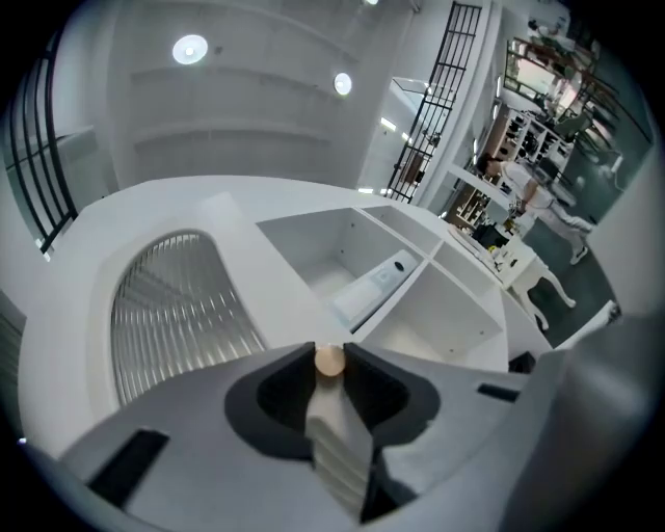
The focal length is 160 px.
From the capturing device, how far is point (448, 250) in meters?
0.58

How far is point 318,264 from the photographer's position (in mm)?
612

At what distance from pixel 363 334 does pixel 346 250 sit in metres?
0.45

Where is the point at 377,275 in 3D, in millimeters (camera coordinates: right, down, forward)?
(89, 18, 289)

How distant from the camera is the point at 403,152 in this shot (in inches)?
138.01

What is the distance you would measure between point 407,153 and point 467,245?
3727 mm

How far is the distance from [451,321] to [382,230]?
36.3 cm

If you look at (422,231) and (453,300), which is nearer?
(453,300)

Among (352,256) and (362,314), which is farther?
(352,256)

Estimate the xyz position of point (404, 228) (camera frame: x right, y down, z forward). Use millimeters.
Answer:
(350, -182, 688)

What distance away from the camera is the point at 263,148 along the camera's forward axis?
127.02 inches

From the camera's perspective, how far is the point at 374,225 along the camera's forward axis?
500 millimetres

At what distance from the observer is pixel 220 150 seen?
2636mm

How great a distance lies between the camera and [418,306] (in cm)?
46.9

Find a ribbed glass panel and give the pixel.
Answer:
[171, 313]

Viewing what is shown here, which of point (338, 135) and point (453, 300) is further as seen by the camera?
point (338, 135)

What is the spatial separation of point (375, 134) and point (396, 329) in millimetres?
5669

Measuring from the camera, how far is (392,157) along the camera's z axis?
186.74 inches
